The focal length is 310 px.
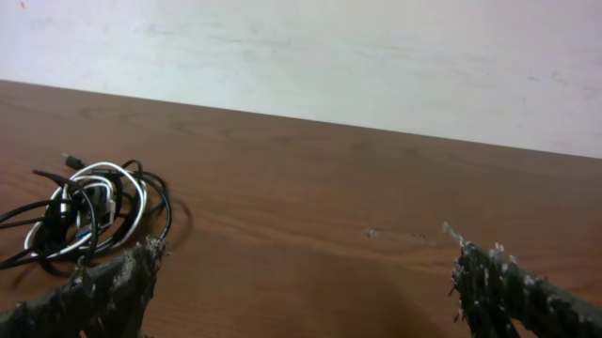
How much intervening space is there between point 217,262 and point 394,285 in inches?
6.79

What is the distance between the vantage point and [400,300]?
276mm

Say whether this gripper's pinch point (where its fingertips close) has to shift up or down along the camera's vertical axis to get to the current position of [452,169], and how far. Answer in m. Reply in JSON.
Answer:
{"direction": "up", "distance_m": 0.032}

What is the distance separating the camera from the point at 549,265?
0.325m

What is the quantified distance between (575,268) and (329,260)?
26.6 cm

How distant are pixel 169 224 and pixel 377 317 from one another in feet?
0.740

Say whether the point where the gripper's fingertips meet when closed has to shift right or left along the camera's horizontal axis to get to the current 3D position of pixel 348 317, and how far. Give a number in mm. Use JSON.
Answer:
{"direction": "right", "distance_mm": 43}

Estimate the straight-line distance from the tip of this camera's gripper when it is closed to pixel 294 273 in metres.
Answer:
0.211

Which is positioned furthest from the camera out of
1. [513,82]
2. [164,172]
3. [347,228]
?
[513,82]

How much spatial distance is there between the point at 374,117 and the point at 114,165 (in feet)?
1.446

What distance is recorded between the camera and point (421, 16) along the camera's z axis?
491mm

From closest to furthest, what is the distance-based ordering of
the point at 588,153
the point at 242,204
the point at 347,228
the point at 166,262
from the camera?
the point at 166,262 < the point at 347,228 < the point at 242,204 < the point at 588,153

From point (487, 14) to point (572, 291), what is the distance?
1.335 feet

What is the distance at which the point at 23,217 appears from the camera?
1.094 feet

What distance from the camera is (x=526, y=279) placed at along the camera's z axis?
0.232 ft

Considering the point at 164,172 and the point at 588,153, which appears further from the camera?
the point at 588,153

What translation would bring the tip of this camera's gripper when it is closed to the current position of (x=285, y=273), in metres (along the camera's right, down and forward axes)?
(-0.012, 0.067, 0.199)

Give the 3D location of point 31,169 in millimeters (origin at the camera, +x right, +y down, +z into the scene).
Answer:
(-362, 2, 410)

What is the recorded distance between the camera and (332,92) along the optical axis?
1.885 ft

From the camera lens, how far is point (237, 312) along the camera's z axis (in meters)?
0.256

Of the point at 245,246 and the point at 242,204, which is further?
the point at 242,204

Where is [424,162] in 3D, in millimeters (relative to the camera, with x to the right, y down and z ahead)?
(207, -8, 497)

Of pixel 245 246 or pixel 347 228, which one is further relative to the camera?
pixel 347 228

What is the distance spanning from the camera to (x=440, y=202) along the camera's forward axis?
40.9 centimetres

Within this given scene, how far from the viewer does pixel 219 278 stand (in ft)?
0.933

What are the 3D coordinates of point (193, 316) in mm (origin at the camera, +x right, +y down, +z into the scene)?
(-87, 124, 251)

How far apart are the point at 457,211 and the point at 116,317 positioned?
0.406 metres
